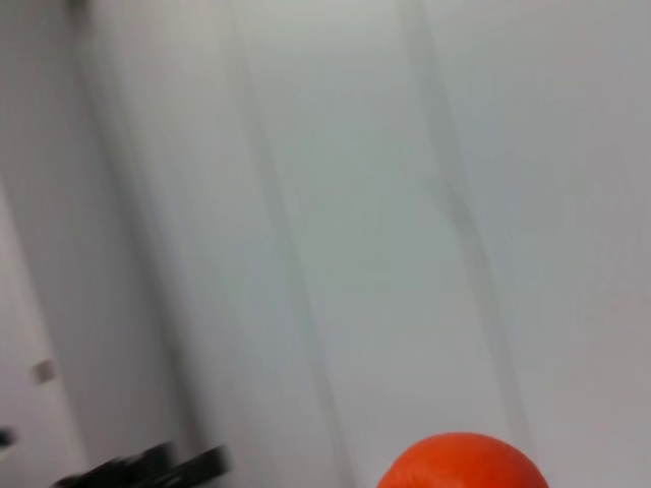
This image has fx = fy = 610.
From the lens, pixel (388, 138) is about 439 mm away.
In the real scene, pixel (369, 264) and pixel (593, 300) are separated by 171 mm, point to point.
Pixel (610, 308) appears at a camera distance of 348 mm.
